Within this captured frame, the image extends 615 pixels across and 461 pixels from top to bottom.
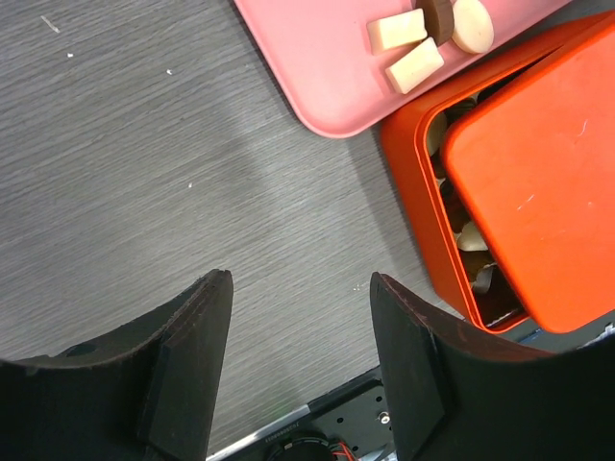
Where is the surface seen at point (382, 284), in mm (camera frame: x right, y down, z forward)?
(25, 18, 128)

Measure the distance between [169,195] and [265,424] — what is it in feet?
0.710

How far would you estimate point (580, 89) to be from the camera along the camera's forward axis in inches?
8.96

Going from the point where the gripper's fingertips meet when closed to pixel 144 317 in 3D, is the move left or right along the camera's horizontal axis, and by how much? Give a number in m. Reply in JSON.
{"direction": "left", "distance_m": 0.038}

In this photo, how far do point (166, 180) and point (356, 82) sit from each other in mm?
147

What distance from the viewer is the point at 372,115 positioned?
10.49 inches

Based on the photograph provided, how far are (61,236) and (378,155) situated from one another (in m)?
0.228

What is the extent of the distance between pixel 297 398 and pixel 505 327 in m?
0.183

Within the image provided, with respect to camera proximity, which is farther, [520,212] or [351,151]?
[351,151]

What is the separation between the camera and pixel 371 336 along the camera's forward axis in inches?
13.03

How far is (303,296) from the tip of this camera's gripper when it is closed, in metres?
0.158

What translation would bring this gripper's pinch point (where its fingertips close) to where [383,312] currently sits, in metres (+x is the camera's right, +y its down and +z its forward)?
(0.028, 0.008, -0.024)

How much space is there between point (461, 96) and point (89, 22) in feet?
0.737

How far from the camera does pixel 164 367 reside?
79 millimetres

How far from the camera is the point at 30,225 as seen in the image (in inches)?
9.50

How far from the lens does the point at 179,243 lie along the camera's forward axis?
0.268m

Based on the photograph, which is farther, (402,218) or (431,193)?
(402,218)

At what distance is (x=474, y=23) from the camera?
255mm

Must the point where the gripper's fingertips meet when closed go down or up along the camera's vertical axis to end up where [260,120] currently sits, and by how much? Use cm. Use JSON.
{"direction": "up", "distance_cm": 9.5}

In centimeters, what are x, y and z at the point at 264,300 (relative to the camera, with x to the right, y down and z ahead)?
(-3.4, 5.3, 29.6)

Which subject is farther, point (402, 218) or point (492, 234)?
point (402, 218)

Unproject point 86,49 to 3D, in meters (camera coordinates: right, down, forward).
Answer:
(-0.132, -0.109, 0.222)

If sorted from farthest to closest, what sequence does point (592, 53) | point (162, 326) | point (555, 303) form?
point (555, 303) → point (592, 53) → point (162, 326)

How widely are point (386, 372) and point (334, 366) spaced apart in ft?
0.728

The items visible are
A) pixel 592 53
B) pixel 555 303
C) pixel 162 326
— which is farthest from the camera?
pixel 555 303

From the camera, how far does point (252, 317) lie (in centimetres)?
29.8

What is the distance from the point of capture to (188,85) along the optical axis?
0.241 m
